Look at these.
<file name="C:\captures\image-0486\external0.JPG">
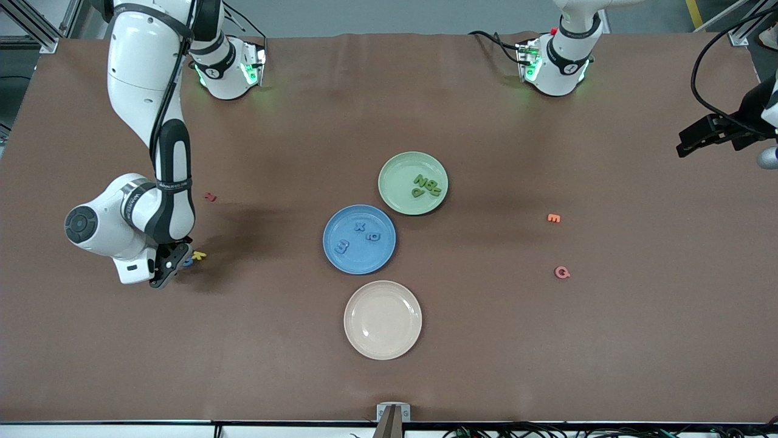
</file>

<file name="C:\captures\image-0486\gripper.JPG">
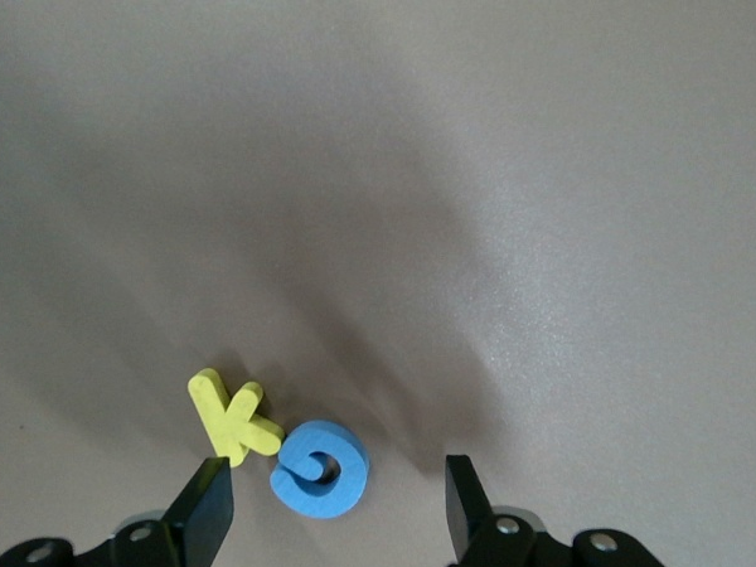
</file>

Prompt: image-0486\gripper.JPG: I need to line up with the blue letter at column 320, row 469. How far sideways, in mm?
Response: 5 millimetres to the left

